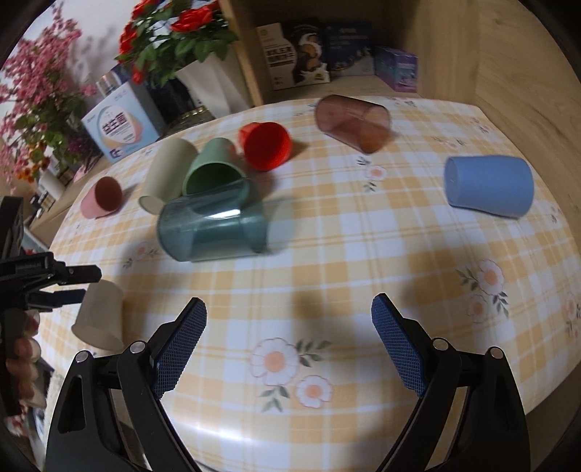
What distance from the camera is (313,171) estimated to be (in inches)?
10.64

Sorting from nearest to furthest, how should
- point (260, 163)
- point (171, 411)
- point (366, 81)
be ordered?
point (171, 411), point (260, 163), point (366, 81)

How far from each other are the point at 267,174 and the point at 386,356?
24.7 centimetres

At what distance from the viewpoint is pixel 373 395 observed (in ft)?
0.41

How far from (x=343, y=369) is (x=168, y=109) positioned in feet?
2.76

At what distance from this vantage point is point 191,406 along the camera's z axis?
5.54 inches

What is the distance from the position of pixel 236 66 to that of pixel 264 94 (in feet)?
0.33

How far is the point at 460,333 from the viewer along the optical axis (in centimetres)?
13.0

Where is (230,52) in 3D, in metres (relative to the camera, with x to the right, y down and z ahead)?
(-0.118, -0.397, 0.337)

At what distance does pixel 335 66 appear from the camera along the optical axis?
1.776 feet

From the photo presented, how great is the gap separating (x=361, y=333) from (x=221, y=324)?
118 millimetres

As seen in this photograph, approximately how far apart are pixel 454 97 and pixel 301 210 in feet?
1.66

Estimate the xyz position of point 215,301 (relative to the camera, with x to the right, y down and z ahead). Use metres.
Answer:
(-0.067, 0.056, 0.196)

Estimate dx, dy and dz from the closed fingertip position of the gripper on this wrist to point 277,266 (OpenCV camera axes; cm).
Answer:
(-1.0, -1.3, 7.5)

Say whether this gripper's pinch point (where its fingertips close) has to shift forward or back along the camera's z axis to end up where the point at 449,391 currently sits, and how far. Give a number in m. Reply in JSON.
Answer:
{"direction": "back", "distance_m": 0.086}

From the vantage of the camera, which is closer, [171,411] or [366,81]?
[171,411]

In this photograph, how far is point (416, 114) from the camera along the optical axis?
0.32 m

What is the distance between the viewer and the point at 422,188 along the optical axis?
0.22 m

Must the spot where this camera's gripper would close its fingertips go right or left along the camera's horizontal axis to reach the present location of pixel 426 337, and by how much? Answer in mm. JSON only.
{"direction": "right", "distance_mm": 54}

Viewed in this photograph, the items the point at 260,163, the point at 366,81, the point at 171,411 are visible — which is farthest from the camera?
the point at 366,81

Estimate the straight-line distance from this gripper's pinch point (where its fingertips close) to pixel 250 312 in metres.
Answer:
0.07

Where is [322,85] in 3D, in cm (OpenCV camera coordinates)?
(10.3, -45.1, 53.1)

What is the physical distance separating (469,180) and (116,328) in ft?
1.29

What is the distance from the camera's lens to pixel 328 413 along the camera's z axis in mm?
125

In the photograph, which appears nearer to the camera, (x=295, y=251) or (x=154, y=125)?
(x=295, y=251)

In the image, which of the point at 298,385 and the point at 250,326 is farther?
the point at 250,326

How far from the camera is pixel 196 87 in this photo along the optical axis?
397 mm
